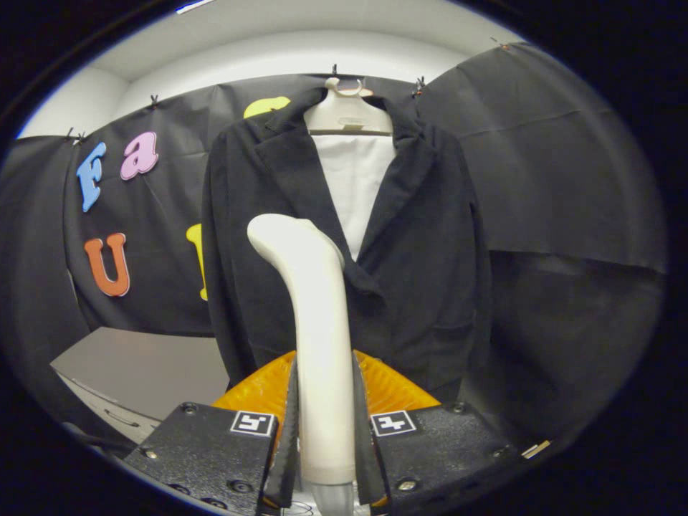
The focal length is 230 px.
is the jacket located at (423, 272) nearer to camera compared to the steamer located at (315, 322)
no
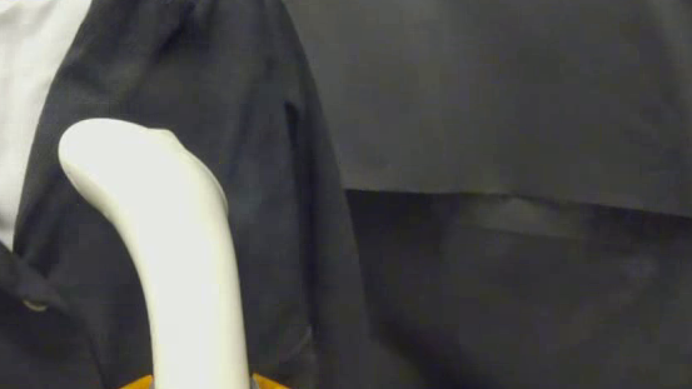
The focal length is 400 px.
is the white garment steamer located at (180, 303) nearer to camera compared to the white shirt located at (11, 89)
yes
